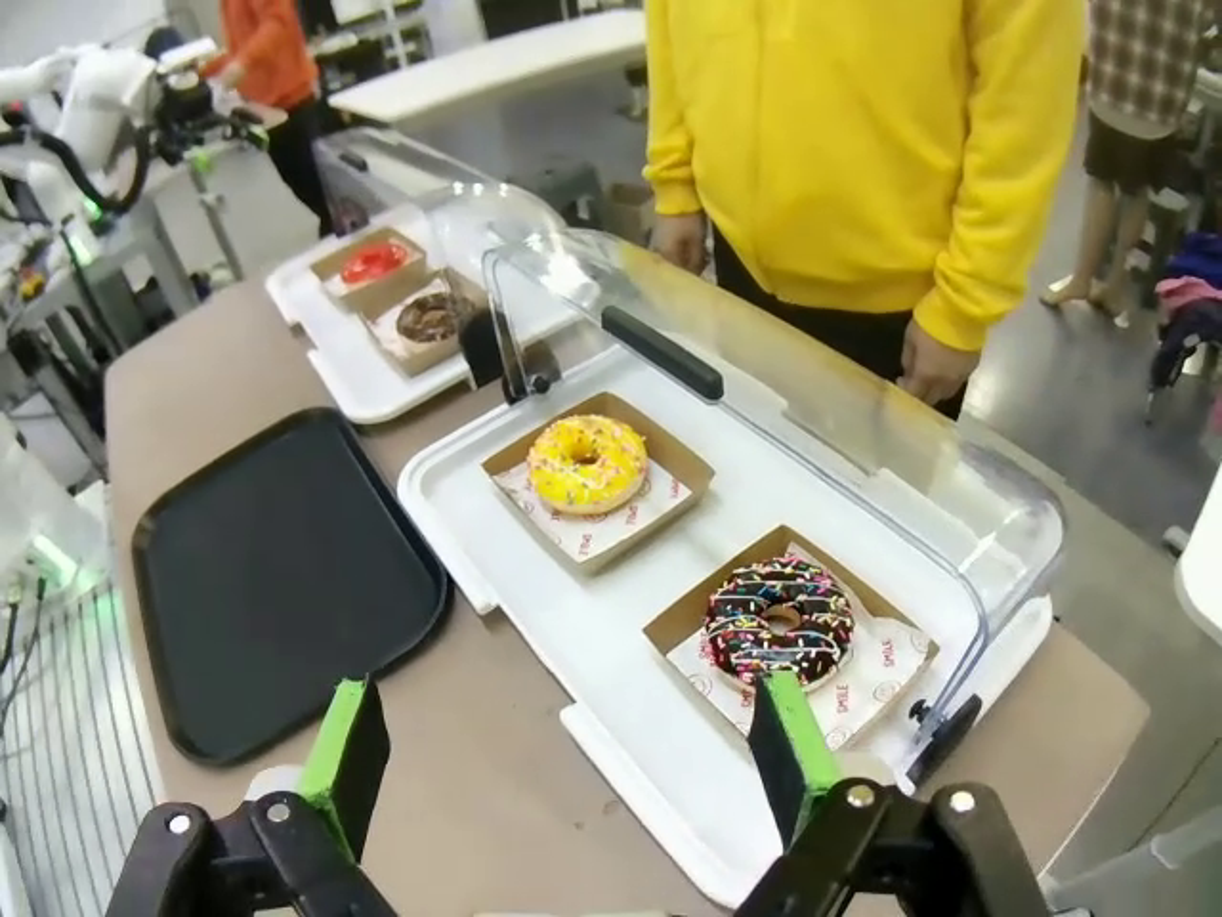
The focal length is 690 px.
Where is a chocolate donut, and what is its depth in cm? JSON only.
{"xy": [795, 593], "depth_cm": 42.2}
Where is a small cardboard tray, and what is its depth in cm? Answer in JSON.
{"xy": [587, 543], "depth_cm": 51.2}
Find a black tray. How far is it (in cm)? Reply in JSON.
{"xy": [287, 577], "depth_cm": 54.1}
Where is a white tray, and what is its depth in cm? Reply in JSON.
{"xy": [676, 763], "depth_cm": 39.1}
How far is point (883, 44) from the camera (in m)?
0.442
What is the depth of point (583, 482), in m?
0.518
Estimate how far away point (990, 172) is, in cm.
47.2
